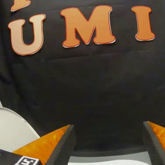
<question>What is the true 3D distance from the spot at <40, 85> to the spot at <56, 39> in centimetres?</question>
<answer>Best guess: 46.4 cm.</answer>
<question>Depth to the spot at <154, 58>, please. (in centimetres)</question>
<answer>That's 104.0 cm.</answer>
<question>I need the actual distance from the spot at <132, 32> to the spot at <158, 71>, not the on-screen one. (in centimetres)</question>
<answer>Estimated: 43.1 cm.</answer>
